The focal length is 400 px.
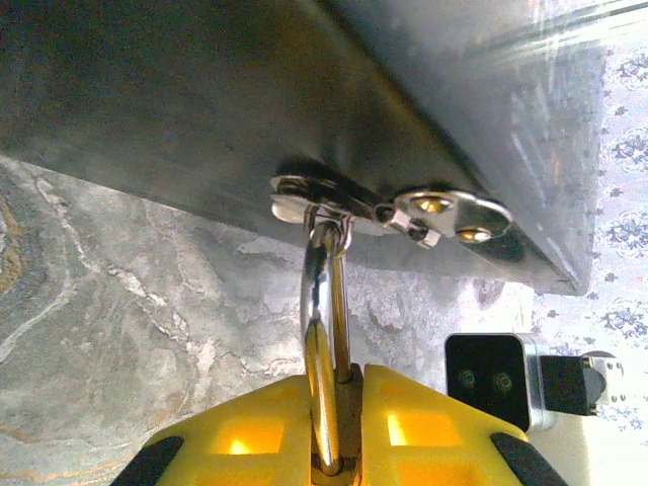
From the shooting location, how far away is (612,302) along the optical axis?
1.702 feet

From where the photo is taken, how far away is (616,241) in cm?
52.7

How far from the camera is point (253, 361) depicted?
130mm

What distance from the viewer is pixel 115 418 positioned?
9.5 centimetres

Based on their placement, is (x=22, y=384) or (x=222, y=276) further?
(x=222, y=276)

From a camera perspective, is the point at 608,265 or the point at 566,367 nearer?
the point at 566,367

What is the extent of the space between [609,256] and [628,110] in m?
0.204

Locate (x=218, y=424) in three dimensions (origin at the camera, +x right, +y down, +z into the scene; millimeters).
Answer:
(-19, 30, 66)

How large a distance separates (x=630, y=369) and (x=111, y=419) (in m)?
0.603

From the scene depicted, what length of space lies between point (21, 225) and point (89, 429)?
0.049m

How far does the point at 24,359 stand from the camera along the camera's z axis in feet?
0.263

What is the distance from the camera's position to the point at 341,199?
7.2 cm

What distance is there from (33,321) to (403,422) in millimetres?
77

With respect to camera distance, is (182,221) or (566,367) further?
(566,367)

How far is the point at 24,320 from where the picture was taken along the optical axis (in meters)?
0.080

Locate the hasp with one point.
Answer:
(405,208)

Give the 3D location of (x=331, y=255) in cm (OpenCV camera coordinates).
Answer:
(0.0, 0.2, 7.1)

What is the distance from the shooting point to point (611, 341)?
20.19 inches
